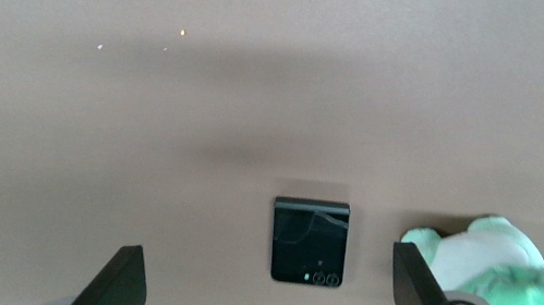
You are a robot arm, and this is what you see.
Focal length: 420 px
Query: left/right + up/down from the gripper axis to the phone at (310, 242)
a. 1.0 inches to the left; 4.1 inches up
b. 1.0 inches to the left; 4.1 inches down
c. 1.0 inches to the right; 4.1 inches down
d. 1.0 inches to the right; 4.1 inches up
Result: c
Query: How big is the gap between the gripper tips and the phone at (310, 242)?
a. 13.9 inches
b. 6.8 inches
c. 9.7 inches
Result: c
